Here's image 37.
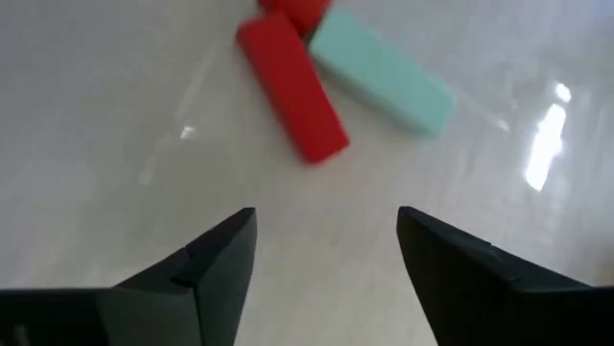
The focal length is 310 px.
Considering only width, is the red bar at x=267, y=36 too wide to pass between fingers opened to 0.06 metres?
No
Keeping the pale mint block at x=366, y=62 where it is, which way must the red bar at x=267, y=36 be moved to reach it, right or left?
Right
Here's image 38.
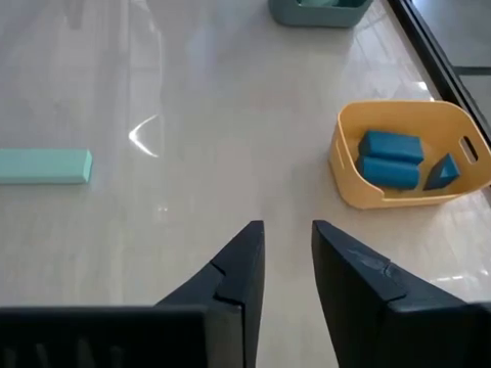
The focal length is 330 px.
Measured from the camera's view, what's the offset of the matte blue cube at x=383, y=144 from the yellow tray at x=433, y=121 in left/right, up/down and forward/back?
Left 0.063 metres / down 0.028 metres / back 0.019 metres
